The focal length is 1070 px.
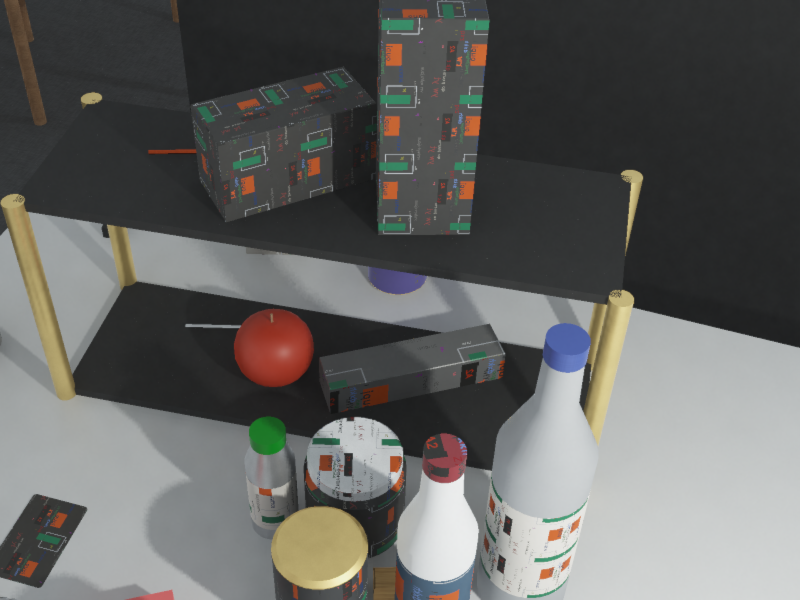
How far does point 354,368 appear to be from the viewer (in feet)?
3.405

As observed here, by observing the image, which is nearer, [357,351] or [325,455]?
[325,455]

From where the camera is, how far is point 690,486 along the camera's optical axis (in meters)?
1.003

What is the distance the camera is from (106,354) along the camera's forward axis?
3.584ft

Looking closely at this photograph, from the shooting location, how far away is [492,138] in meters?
1.509

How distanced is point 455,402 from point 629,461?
176mm

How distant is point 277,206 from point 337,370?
0.204 metres

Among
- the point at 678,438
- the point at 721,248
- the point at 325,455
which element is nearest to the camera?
the point at 325,455

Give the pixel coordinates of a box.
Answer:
(410,368)

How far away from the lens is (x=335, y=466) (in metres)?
0.885

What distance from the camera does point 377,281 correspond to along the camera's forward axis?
3.850ft

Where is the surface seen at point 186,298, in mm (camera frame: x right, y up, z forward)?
(-230, 2, 1155)

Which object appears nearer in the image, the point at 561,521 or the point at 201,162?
the point at 561,521

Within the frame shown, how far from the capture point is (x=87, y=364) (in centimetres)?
108.2

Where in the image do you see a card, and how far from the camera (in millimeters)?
(38, 539), 941 millimeters

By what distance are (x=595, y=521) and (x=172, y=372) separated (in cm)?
43.8

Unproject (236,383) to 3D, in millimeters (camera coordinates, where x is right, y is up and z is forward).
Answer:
(-163, -83, 1069)

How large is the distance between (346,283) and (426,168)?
0.377 meters

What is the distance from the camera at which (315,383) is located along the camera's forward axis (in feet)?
3.515
